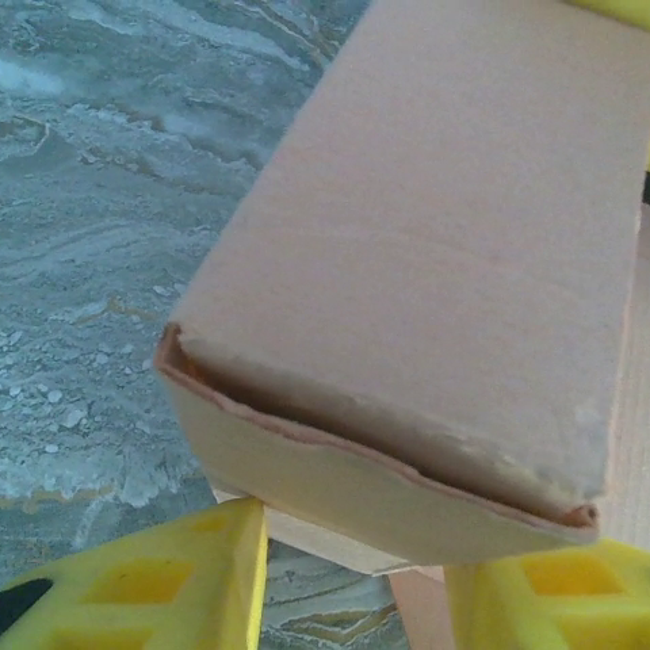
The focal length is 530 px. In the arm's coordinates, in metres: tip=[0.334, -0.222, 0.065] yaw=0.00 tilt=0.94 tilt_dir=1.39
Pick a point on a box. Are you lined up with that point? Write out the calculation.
Box: pixel (446, 244)
Spot straight below the gripper: (351, 525)
Offset right in the picture ≈ -0.004 m
Offset up in the picture ≈ 0.021 m
Picture right, in the arm's axes = (cos(yaw), sin(yaw)) = (cos(0.00), sin(0.00)) = (1.000, 0.000)
Picture up, in the arm's axes = (-sin(yaw), cos(yaw)) = (0.000, 1.000)
Move = offset right · picture right + offset up · picture up = -0.004 · (1.000, 0.000) + 0.021 · (0.000, 1.000) = (-0.004, 0.021) m
New position = tip + move = (0.334, -0.222) + (-0.004, 0.021) = (0.330, -0.201) m
Distance to move = √((-0.004)² + 0.021²) = 0.021 m
Lined up (within 0.02 m)? 0.021 ≥ 0.02, so no
